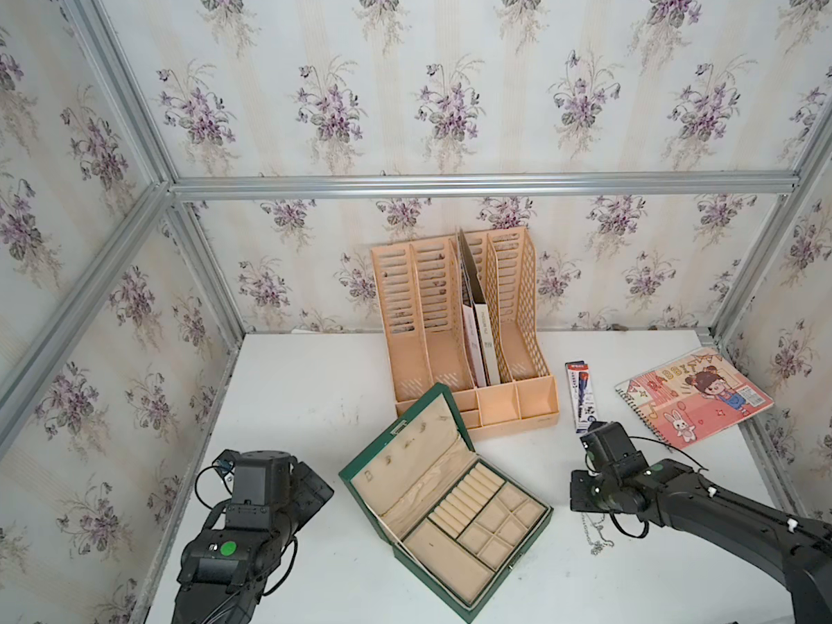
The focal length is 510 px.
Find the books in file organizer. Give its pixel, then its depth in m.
(480, 331), 0.902 m
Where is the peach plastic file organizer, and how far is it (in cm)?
(420, 290), 113.1 cm
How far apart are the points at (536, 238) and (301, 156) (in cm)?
49.2
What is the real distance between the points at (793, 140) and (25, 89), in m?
1.213
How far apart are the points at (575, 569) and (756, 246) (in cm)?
78.1
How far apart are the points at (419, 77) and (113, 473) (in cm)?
81.5
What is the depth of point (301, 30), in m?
0.797
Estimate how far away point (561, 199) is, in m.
1.029
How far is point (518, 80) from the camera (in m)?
0.863
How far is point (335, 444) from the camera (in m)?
1.030
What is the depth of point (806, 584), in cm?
43.8
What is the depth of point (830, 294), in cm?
94.1
